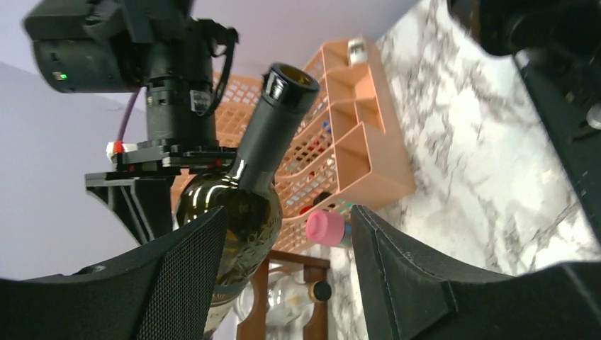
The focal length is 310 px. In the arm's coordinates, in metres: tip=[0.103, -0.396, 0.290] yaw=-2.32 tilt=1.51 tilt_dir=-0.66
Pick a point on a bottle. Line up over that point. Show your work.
Bottle: pixel (244, 190)
Spot straight below the gripper: (545, 285)
Offset right in the image ≈ -0.039 m
Offset up in the image ≈ 0.028 m
Image right, in the arm's axes = (cos(yaw), sin(yaw)) = (cos(-2.32), sin(-2.32)) = (-0.681, -0.732)
Image up, in the arm's axes = (-sin(yaw), cos(yaw)) = (0.732, -0.681)
Move = offset right * image right + offset up * image up = -0.039 * (-0.681, -0.732) + 0.028 * (0.732, -0.681) = (0.047, 0.009) m
Target = tip + move = (0.103, -0.396) + (0.047, 0.009) = (0.150, -0.387) m
Distance to move = sqrt(0.047^2 + 0.009^2) = 0.048 m
Lined up already (within 0.02 m)? 0.048 >= 0.02, so no
